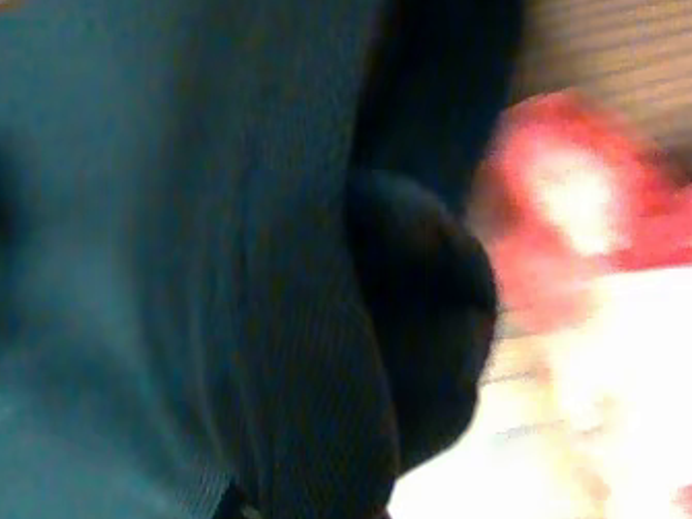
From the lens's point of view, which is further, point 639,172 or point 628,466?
point 628,466

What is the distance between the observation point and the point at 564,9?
17.3 centimetres

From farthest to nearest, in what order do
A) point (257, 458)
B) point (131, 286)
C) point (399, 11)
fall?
point (131, 286) → point (399, 11) → point (257, 458)

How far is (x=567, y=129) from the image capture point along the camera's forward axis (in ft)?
0.538

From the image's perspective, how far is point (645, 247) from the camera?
16.5 centimetres

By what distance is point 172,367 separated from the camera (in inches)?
7.19

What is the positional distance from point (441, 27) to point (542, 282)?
0.067m

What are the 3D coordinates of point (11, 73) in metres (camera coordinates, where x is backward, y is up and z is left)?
(-0.166, 0.048, 0.086)

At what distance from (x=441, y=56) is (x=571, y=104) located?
0.035m

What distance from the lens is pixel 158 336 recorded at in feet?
0.594

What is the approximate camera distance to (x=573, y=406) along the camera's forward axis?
0.203 meters

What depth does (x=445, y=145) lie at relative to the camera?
6.69 inches

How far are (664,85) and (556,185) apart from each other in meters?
0.045

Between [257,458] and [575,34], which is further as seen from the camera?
[575,34]

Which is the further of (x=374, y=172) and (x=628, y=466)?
(x=628, y=466)

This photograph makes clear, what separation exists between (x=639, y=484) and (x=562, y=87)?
0.375 ft

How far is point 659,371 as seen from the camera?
0.581 feet

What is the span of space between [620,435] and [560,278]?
0.058 meters

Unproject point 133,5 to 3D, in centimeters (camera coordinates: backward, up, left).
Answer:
(-16.1, 6.2, 5.2)

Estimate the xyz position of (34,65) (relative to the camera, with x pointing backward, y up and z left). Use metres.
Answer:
(-0.166, 0.049, 0.079)

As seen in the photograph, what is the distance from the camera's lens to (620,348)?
6.92 inches

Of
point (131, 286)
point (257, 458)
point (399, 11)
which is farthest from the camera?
point (131, 286)
